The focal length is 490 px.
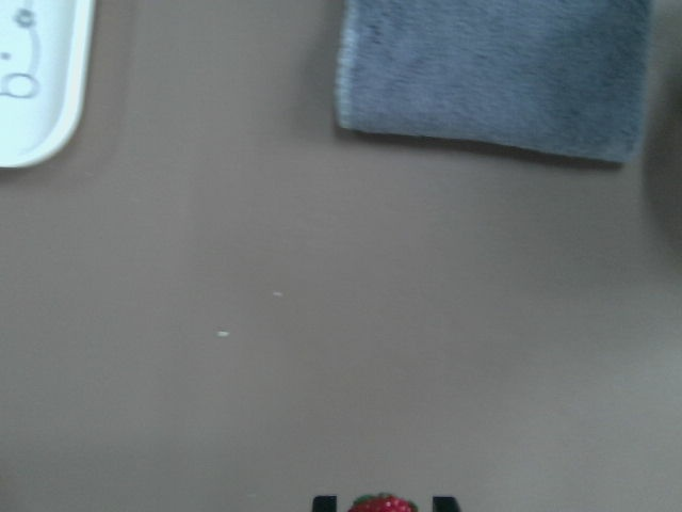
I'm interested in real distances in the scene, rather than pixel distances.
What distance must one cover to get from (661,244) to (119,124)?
0.860 ft

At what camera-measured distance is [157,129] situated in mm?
249

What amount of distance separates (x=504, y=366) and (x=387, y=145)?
114 millimetres

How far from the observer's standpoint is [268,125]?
24.0 centimetres

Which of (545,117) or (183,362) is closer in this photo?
(545,117)

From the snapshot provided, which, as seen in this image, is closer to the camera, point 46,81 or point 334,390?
point 334,390

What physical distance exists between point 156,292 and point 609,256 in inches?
8.38

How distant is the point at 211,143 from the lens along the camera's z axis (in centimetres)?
24.4

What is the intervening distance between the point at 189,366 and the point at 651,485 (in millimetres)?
215

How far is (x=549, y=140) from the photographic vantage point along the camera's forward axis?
0.214m

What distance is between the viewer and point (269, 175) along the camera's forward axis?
0.239 metres

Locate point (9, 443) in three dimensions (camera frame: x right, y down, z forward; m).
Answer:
(-0.174, 0.099, 0.256)

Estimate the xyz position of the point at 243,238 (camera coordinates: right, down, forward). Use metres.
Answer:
(-0.048, -0.008, 0.241)

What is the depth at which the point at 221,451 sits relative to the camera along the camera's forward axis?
9.40 inches

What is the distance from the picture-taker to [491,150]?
22.5 cm

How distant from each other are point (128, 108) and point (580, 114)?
8.49 inches

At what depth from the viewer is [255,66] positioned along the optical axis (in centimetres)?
24.2

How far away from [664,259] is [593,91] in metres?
0.079

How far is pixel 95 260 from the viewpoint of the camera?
25.2 cm

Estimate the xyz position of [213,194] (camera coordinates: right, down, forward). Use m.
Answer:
(-0.064, -0.030, 0.244)
